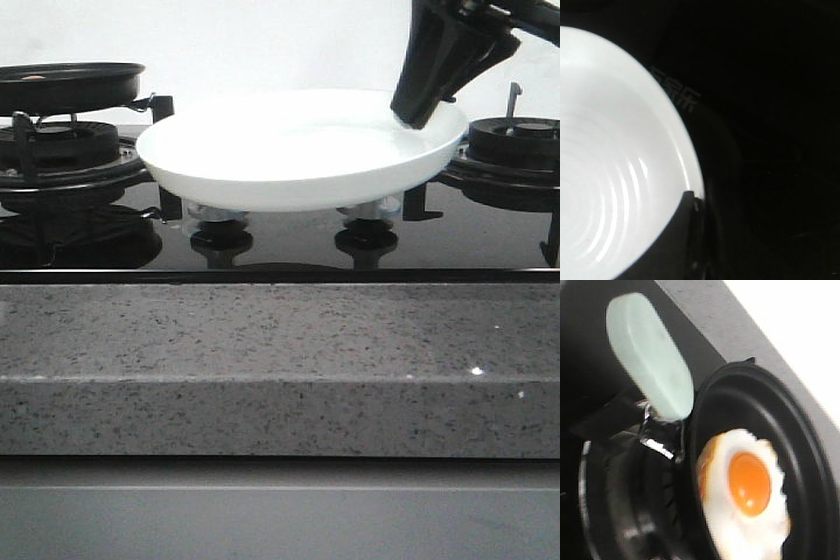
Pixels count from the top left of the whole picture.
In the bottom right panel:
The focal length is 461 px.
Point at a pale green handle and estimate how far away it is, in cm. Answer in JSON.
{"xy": [650, 356], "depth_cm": 19.1}
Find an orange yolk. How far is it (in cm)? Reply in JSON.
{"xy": [750, 483], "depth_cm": 29.0}
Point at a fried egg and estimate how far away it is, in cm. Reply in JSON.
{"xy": [745, 502], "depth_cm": 28.5}
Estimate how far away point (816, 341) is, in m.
0.545
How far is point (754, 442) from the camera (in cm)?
31.7
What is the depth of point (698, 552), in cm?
24.0
